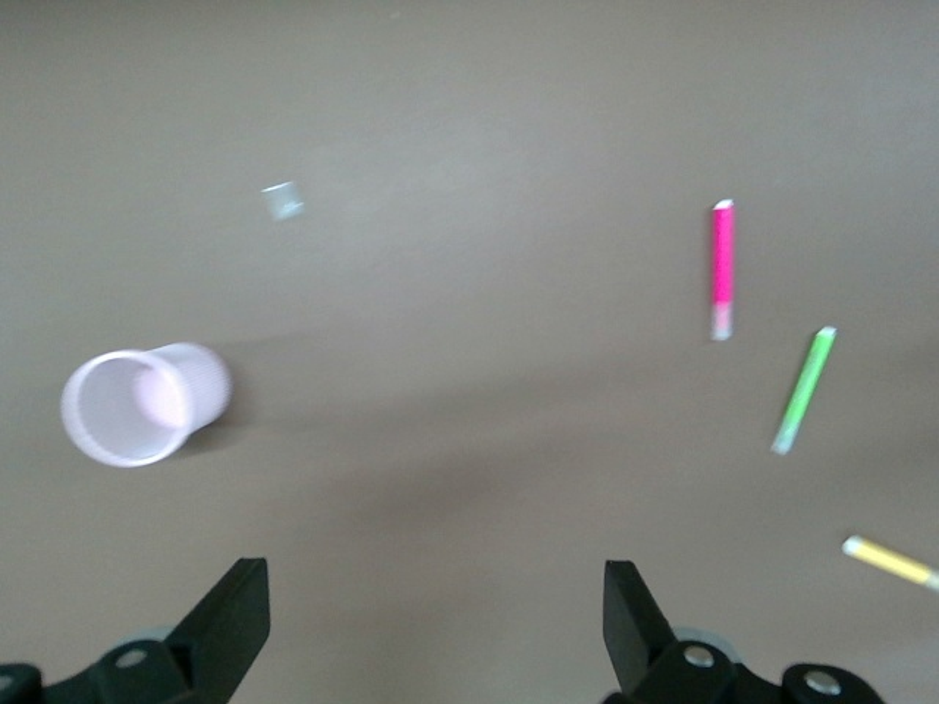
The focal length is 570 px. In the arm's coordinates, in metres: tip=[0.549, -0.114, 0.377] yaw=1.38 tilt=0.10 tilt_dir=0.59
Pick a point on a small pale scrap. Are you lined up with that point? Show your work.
Small pale scrap: at (285, 204)
Going straight down, the gripper lands at: (434, 359)
Error right in the image ~ -0.132 m
Error up in the image ~ 0.146 m
Image right, in the arm's axes = (cos(yaw), sin(yaw)) = (cos(1.38), sin(1.38)) = (0.190, 0.982)
Image up, in the arm's axes = (-sin(yaw), cos(yaw)) = (-0.982, 0.190)
Move = error right * image right + error up * image up = -0.132 * (0.190, 0.982) + 0.146 * (-0.982, 0.190) = (-0.168, -0.102) m
New position = tip + move = (0.549, -0.114) + (-0.168, -0.102) = (0.381, -0.216) m
Distance to move = sqrt((-0.168)**2 + (-0.102)**2) = 0.197 m
Lined up (within 0.02 m)? 0.197 >= 0.02, so no
